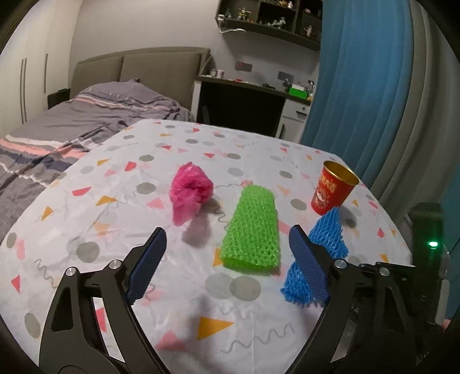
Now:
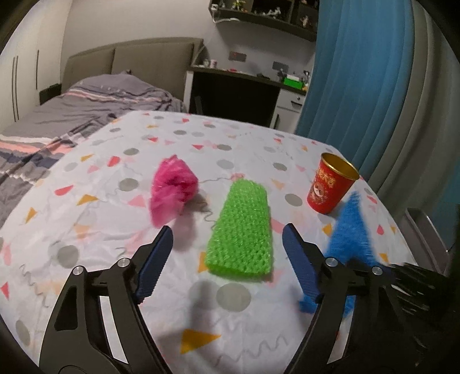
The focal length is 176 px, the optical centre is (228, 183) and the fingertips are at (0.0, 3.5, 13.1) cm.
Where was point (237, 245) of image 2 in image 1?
[249, 241]
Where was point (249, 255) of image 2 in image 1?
[259, 250]
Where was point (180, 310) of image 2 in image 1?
[196, 299]
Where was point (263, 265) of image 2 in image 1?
[272, 259]
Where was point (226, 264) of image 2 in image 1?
[240, 257]
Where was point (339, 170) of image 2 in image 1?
[340, 176]
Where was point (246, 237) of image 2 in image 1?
[256, 234]
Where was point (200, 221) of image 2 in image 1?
[214, 221]
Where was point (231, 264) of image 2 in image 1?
[245, 258]
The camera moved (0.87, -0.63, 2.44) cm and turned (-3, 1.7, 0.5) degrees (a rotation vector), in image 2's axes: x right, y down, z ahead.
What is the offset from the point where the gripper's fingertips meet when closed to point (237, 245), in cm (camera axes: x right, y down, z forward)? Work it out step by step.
In image 1: (249, 241)
Lens distortion: small
Without the rotation = (249, 241) rotated by (3, -1.7, -0.5) degrees = (244, 231)
Disparity in y = 231 - 245 = -14 px
Pixels from centre = 231 - 183 = 48 px
Depth = (focal length * move down - pixels from centre * move ahead) / disparity = (176 * (-0.63) - 48 * 2.44) / (-14) = (-110.88 - 117.12) / (-14) = -228 / (-14) = 16.3 cm
Right of the camera: about 0.9 cm
Down from the camera: about 5.9 cm
From the fingertips = (right, down, depth) - fingertips = (0.9, 5.9, 16.3) - (0.0, 3.5, 13.1) = (0.9, 2.4, 3.2) cm
Between the fingers? no
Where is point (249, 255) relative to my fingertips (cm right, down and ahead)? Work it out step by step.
In image 1: (259, 250)
Lens distortion: small
Without the rotation = (259, 250) rotated by (3, -1.7, -0.5) degrees = (254, 239)
Disparity in y = 239 - 255 = -16 px
Pixels from centre = 239 - 183 = 56 px
Depth = (focal length * move down - pixels from centre * move ahead) / disparity = (176 * (-0.63) - 56 * 2.44) / (-16) = (-110.88 - 136.64) / (-16) = -247.52 / (-16) = 15.5 cm
Right of the camera: about 1.9 cm
Down from the camera: about 6.7 cm
From the fingertips = (right, down, depth) - fingertips = (1.9, 6.7, 15.5) - (0.0, 3.5, 13.1) = (1.9, 3.2, 2.4) cm
Between the fingers? no
